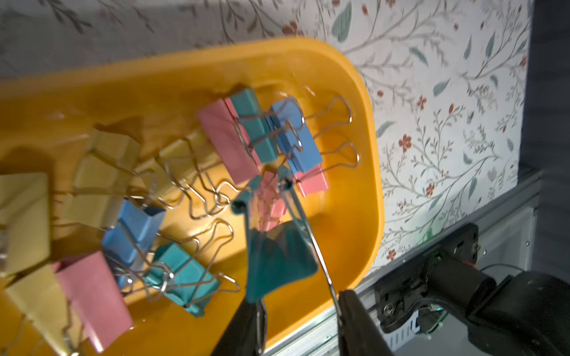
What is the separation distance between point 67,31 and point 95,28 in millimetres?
13

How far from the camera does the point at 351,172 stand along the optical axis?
0.560 feet

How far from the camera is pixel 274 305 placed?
16.2 cm

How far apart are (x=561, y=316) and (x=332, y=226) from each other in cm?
20.4

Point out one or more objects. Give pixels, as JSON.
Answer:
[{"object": "teal binder clip", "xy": [279, 258]}]

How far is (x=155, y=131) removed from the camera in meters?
0.155

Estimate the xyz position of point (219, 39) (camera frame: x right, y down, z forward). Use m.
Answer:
(-0.046, -0.092, 0.161)

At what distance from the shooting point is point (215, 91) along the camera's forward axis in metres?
0.157

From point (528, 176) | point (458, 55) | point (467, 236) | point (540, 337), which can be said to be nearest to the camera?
point (540, 337)

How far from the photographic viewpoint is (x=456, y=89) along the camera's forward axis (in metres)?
0.259

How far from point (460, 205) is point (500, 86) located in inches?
6.39

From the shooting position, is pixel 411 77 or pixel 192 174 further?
pixel 411 77

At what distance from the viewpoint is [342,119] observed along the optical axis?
0.519 feet

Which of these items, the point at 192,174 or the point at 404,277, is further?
the point at 404,277

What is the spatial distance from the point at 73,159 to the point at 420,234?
13.65 inches

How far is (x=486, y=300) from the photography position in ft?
0.761

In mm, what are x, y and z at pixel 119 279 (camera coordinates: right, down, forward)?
(-103, 59, 146)

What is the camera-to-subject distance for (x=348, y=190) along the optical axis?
7.10 inches
